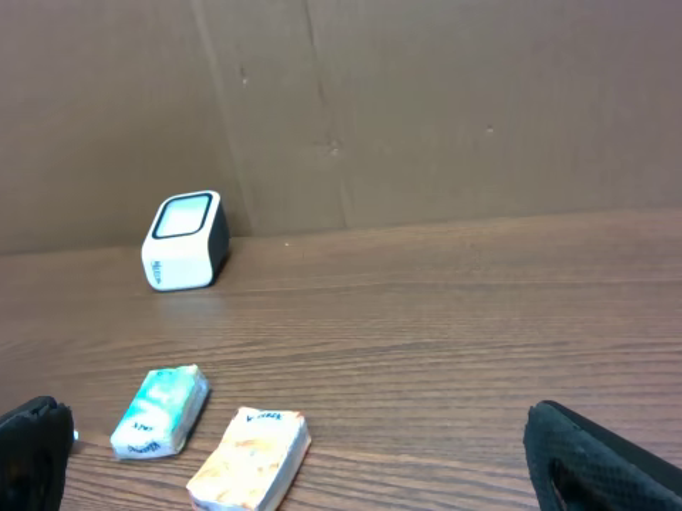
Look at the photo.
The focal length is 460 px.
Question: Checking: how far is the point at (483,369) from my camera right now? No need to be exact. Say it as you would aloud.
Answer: Thirty-six centimetres.

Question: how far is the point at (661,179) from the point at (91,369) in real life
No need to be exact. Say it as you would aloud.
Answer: Sixty-five centimetres.

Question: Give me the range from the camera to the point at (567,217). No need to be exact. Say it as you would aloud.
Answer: Fifty-seven centimetres.

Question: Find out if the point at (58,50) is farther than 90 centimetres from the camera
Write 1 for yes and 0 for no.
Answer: 0

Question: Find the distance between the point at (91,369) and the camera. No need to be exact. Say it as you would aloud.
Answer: Forty-four centimetres.

